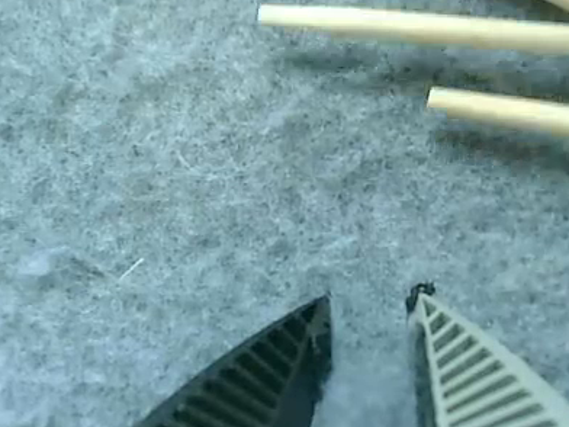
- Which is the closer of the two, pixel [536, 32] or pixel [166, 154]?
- Pixel [536, 32].
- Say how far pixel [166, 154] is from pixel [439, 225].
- Around 2.5 inches.
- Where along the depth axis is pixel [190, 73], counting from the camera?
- Around 6.0 inches.
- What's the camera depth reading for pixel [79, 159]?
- Around 6.2 inches.
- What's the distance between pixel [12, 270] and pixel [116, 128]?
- Around 1.6 inches.
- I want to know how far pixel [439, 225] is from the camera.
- Around 5.2 inches.
